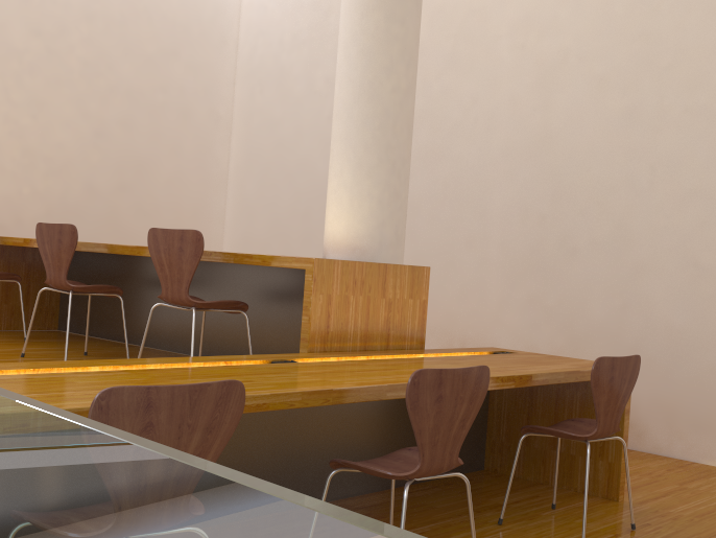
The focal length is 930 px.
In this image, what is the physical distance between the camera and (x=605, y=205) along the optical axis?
5622mm

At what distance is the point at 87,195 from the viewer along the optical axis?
277 inches

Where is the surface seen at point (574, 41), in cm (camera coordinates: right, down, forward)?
(137, -144, 582)

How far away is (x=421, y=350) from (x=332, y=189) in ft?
3.50

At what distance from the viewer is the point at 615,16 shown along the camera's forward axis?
5.63 m

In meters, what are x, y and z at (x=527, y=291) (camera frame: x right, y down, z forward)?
(1.10, 0.15, 5.97)

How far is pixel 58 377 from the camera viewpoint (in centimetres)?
253

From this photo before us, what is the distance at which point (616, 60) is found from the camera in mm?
5620

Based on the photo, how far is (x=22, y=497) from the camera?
3.67ft

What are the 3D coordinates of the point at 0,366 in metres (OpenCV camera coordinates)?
(-1.02, 0.28, 2.67)

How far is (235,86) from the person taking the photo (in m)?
8.03

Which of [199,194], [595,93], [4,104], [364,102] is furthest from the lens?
[199,194]

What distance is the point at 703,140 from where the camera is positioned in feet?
17.2

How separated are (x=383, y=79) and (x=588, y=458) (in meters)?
2.20

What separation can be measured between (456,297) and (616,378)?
9.50ft

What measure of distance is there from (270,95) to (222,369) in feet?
16.7

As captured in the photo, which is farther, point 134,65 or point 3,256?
point 134,65

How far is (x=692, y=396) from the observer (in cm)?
521

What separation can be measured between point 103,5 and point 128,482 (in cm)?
671

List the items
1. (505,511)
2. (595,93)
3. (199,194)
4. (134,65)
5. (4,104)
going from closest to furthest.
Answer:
(505,511), (595,93), (4,104), (134,65), (199,194)

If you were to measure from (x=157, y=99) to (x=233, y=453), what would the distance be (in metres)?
4.69

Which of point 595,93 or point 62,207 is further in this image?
point 62,207

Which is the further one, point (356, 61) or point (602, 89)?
point (602, 89)
